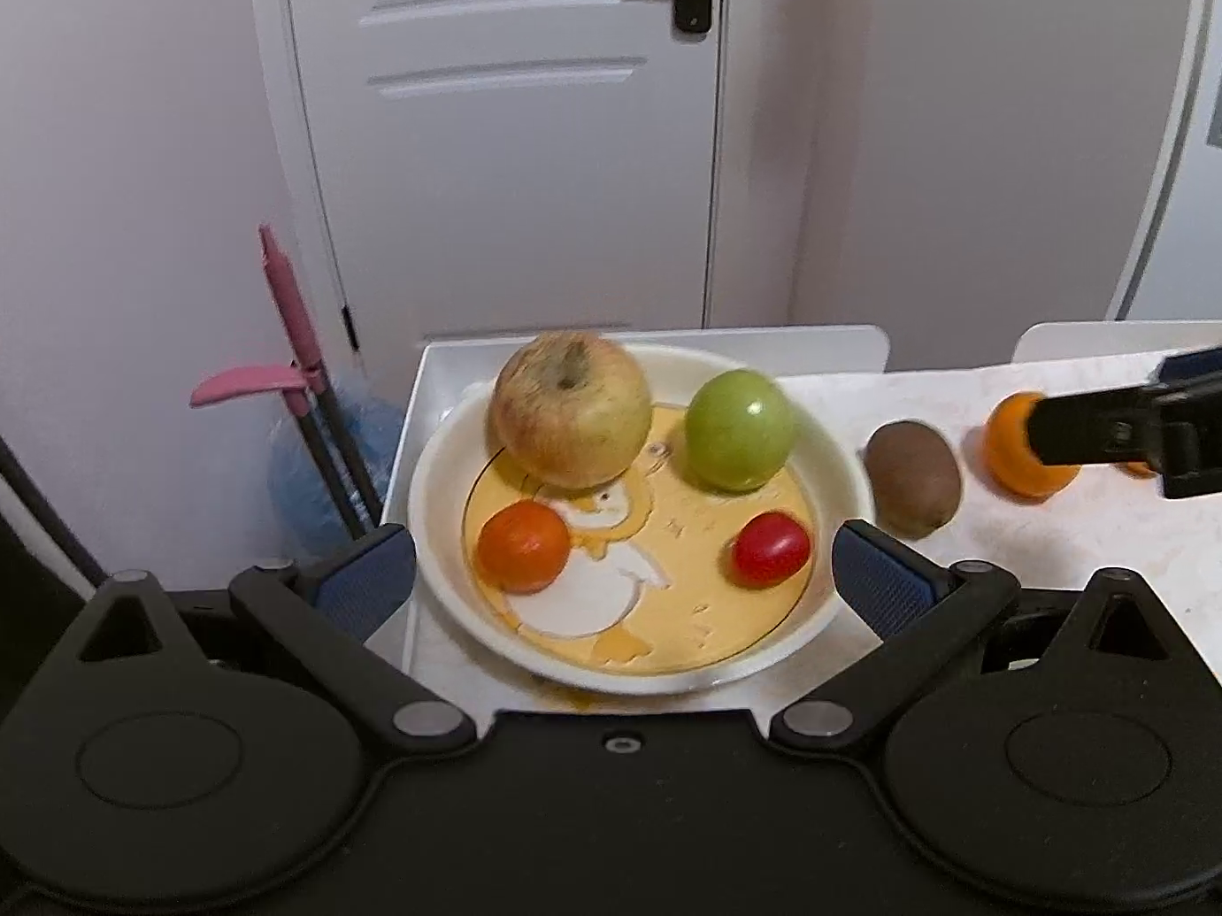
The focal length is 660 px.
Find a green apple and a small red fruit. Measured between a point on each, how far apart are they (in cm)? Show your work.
Green apple: at (738, 419), depth ≈ 29.7 cm
Small red fruit: at (772, 546), depth ≈ 26.4 cm
Offset across the image ≈ 5.2 cm
Depth offset = 29.7 - 26.4 = 3.3 cm
Straight-line distance = √(offset across the image² + depth offset²) = √(5.2² + 3.3²) = 6.2 cm
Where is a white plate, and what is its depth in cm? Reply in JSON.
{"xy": [457, 454], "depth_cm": 31.1}
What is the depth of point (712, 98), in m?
1.126
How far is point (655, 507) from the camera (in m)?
0.313
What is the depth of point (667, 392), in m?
0.365
